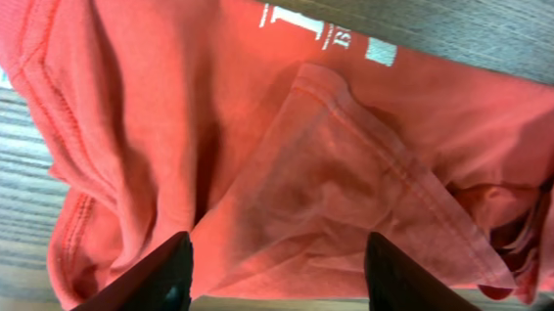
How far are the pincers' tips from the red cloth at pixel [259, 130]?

About 6.8 centimetres

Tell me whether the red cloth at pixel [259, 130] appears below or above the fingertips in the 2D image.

Above

